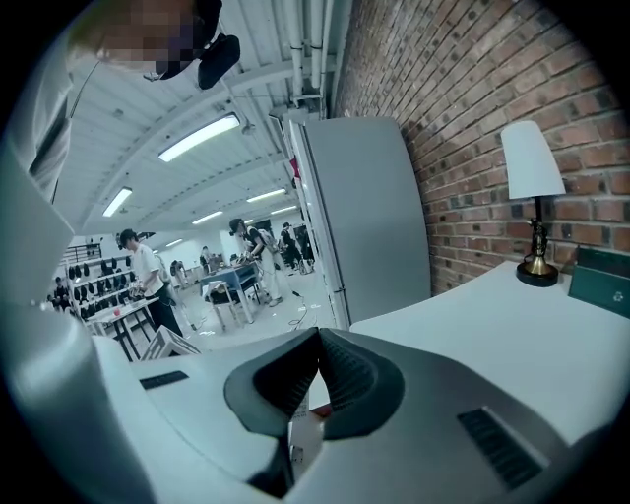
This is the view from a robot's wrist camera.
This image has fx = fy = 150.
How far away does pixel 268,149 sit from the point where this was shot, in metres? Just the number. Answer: 2.996
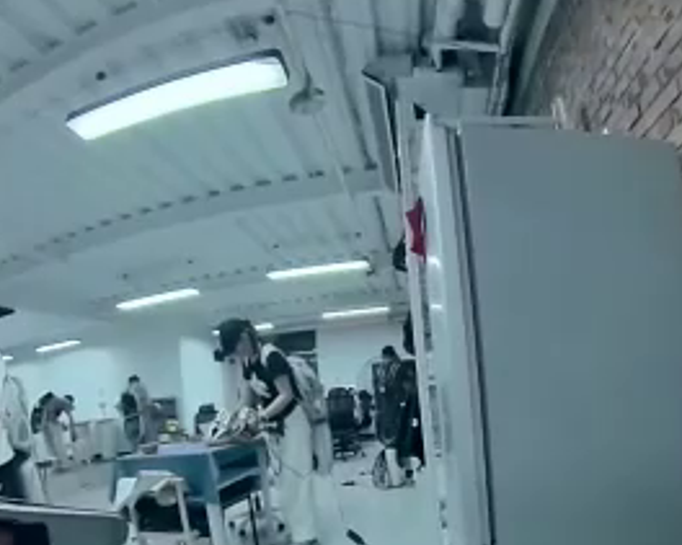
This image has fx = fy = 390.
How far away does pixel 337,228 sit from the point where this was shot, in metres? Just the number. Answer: 4.431
